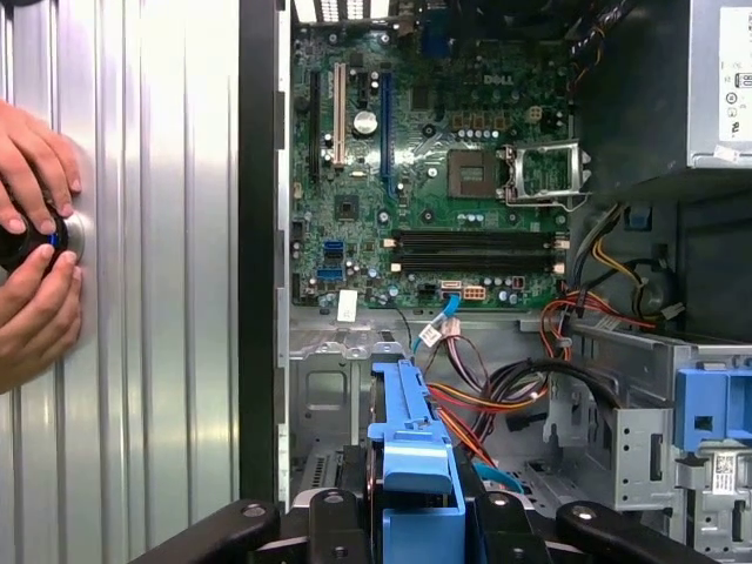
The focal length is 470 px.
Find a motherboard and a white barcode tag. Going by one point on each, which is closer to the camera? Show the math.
Motherboard: pixel (405, 123), depth ≈ 40.6 cm
White barcode tag: pixel (724, 461), depth ≈ 27.1 cm
Comparison: 27.1 < 40.6
Closer: white barcode tag
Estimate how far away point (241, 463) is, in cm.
25.3
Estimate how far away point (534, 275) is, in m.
0.414
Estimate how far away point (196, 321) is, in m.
0.423
